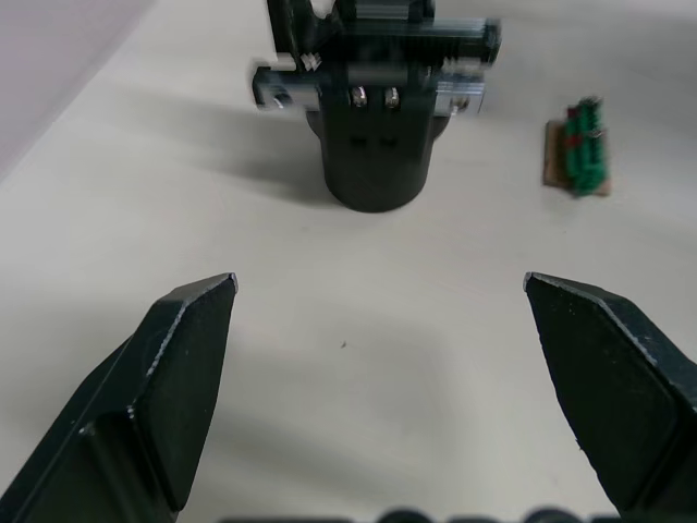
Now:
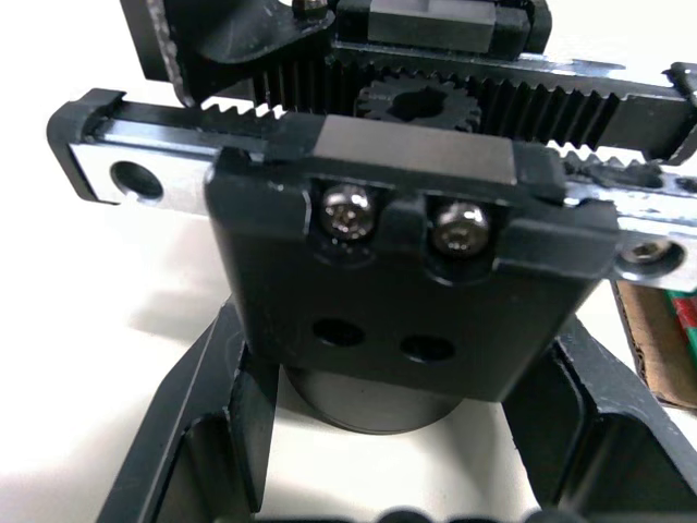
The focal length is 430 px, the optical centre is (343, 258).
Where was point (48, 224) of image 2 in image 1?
[231, 99]
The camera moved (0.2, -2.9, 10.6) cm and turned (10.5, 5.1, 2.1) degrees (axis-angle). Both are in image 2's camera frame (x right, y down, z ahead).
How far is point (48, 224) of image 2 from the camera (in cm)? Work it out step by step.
Same point in image 1: (231, 99)
Lens distortion: small
Corrected for the turn = (231, 99) rotated by (-10.5, -5.1, -2.1) degrees = (191, 185)
Shift in x = 191 − 48 = 143 px
Pixels from centre = 191 − 343 = -152 px
Depth = (focal length × move right − pixels from centre × move ahead) / shift = (430 × 0.2 − (-152) × 10.6) / 143 = (86 − (-1611.2)) / 143 = 1697.2 / 143 = 11.9 cm
